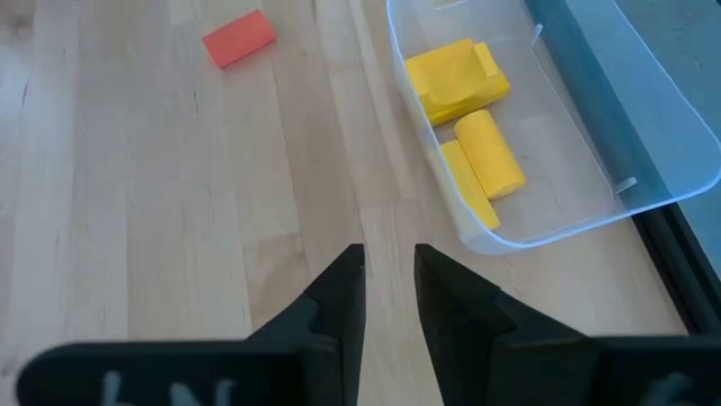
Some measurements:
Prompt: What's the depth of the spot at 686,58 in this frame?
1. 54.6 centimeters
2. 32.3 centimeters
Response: 2.

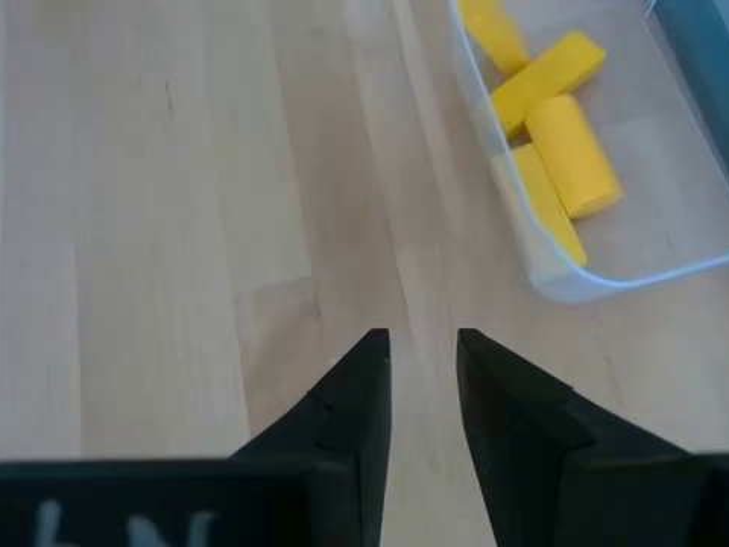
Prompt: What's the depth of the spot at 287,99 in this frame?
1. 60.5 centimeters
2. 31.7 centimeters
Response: 2.

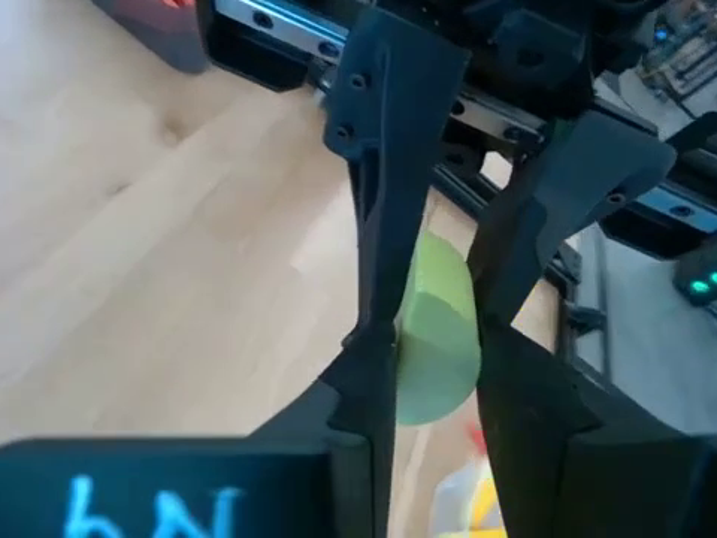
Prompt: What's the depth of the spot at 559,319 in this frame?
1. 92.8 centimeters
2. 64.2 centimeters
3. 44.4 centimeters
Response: 2.

